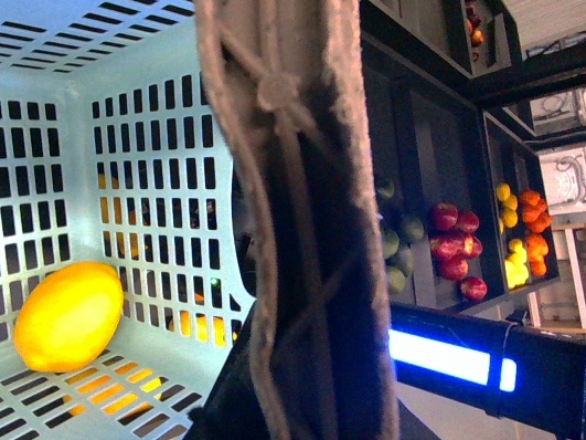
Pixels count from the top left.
Query: To grasp the yellow lemon, what opening width is needed, in millimeters? Return JSON.
Result: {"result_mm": 85}
